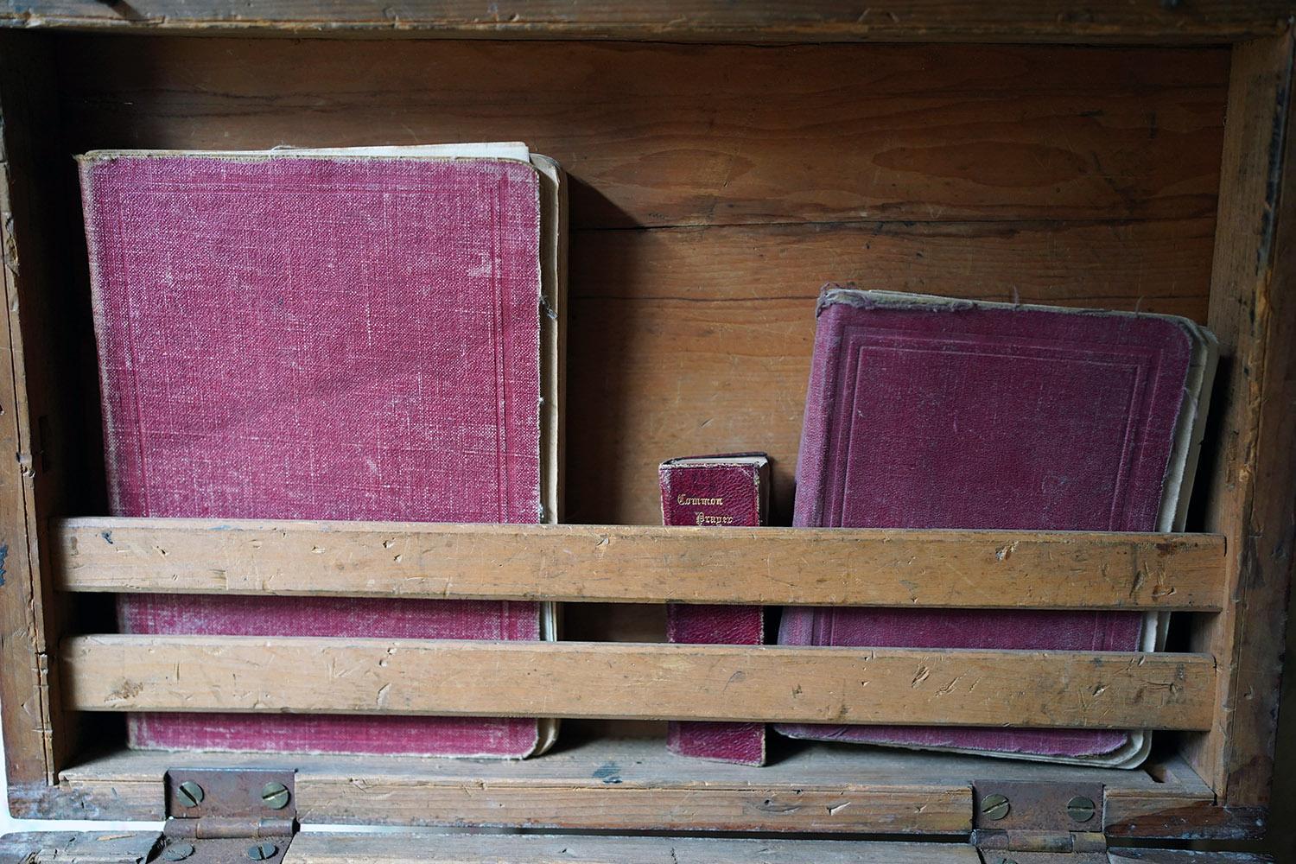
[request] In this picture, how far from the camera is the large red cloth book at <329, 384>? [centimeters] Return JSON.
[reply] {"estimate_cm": 39.5}
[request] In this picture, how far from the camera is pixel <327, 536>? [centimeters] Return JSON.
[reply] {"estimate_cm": 39.1}
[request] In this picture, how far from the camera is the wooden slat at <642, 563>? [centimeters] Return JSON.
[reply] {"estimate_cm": 39.1}
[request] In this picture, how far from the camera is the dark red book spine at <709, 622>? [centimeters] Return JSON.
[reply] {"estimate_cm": 40.6}
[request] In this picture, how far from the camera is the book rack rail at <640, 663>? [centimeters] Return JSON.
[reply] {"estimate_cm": 39.7}
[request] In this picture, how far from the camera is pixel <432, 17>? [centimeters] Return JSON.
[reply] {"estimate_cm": 36.2}
